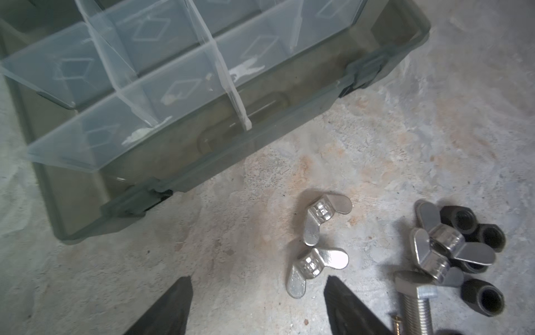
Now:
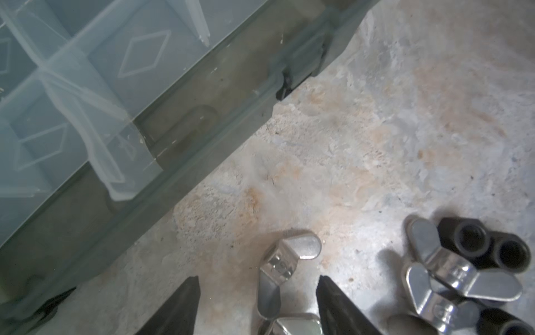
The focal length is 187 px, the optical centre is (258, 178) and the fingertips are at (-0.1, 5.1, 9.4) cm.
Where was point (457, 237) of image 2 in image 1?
[453, 217]
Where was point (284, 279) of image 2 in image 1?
[324, 220]
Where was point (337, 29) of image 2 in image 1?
[392, 56]
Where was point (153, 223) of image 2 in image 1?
[229, 166]
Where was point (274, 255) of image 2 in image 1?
[318, 202]
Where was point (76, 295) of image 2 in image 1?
[160, 207]
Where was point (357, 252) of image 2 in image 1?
[377, 219]
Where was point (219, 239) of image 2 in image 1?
[275, 188]
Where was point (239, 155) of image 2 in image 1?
[299, 131]
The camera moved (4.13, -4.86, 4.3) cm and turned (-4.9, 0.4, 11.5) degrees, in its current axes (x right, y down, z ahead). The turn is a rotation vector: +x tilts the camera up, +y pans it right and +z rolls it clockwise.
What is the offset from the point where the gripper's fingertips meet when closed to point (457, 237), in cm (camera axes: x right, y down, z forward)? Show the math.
In image 1: (453, 217)
Lens distortion: small
Without the rotation = (453, 217) rotated by (4.9, -0.4, -11.5) degrees = (452, 162)
Shift in y = 162 − 237 = -75 px
Pixels from centre = 162 − 178 = -16 px
Depth = (focal length × move down − pixels from centre × move ahead) / shift = (187 × (-4.86) − (-16) × 4.3) / (-75) = (-908.82 − (-68.8)) / (-75) = -840.02 / (-75) = 11.2 cm
Right of the camera ≈ 12.0 cm
Down from the camera ≈ 3.2 cm
From the fingertips = (right, down, depth) − fingertips = (12.0, 3.2, 11.2) − (-0.1, 5.1, 9.4) = (12.1, -1.9, 1.8) cm
Between the fingers? no
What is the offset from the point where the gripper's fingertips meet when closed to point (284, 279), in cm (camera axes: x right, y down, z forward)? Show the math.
In image 1: (324, 220)
Lens distortion: small
Without the rotation = (324, 220) rotated by (4.9, -0.4, -11.5) degrees = (327, 190)
Shift in y = 190 − 279 = -89 px
Pixels from centre = 190 − 178 = 12 px
Depth = (focal length × move down − pixels from centre × move ahead) / shift = (187 × (-4.86) − 12 × 4.3) / (-89) = (-908.82 − 51.6) / (-89) = -960.42 / (-89) = 10.8 cm
Right of the camera ≈ 1.5 cm
Down from the camera ≈ 5.4 cm
From the fingertips = (right, down, depth) − fingertips = (1.5, 5.4, 10.8) − (-0.1, 5.1, 9.4) = (1.6, 0.3, 1.4) cm
Between the fingers? maybe
